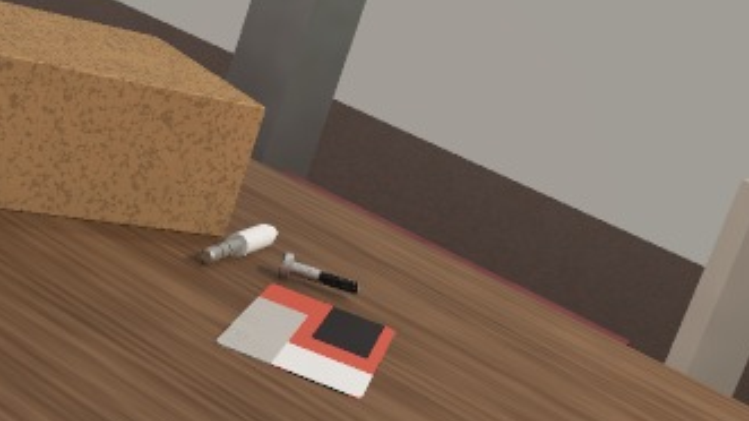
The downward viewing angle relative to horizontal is 13°.
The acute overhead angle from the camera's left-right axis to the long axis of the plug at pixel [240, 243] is 71°.
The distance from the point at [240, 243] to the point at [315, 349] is 8.8 cm.
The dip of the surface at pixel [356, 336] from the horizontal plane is 0°.
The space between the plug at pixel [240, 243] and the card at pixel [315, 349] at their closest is 2.1 cm.
